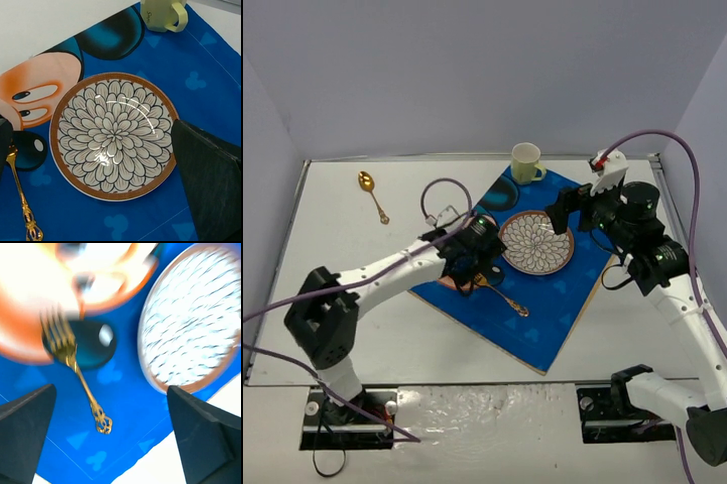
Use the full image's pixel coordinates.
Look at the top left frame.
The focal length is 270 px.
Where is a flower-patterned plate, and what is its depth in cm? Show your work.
Pixel: (113, 135)
Edge pixels: (111, 200), (115, 72)
Size in pixels = sqrt((115 - 111)^2 + (200 - 72)^2) = 128 px
True size ≈ 20.4 cm
Distance from the camera = focal length * true size / size in pixels = 270 * 20.4 / 128 = 43.0 cm
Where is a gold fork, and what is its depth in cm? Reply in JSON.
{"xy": [25, 210], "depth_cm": 40.9}
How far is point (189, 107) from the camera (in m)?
0.455
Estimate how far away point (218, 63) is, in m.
0.486
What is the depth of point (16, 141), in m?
0.458
